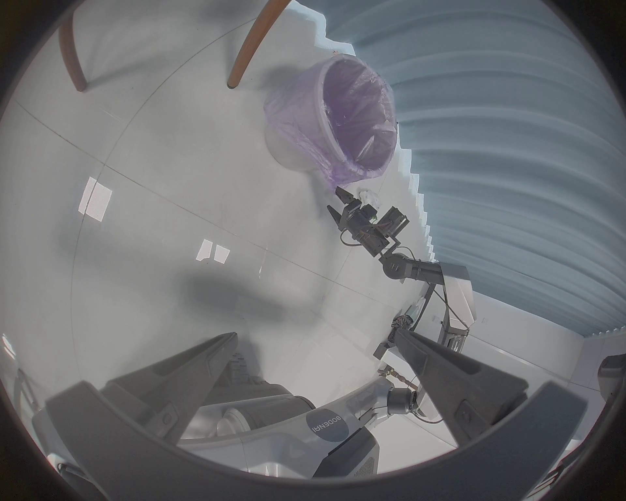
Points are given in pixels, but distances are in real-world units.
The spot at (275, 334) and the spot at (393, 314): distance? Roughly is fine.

48 inches

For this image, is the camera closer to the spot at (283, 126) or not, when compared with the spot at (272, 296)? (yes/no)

yes

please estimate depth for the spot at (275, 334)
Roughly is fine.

22 inches

